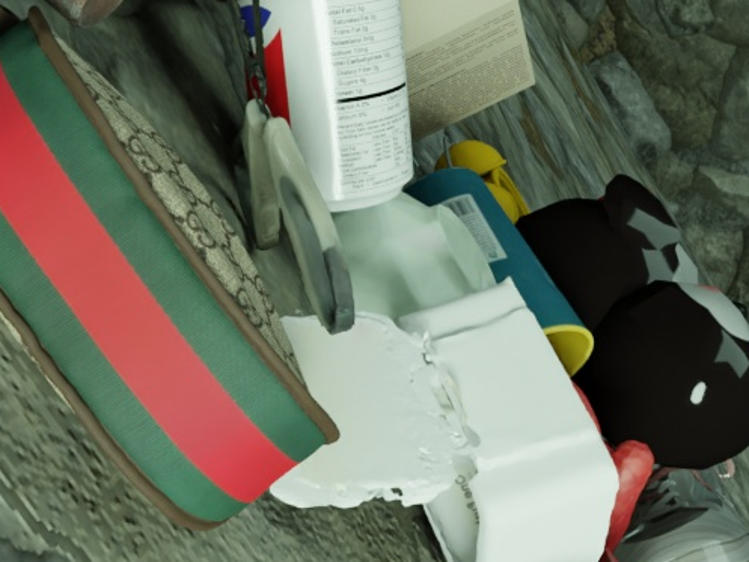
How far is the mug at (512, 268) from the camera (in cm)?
75.0
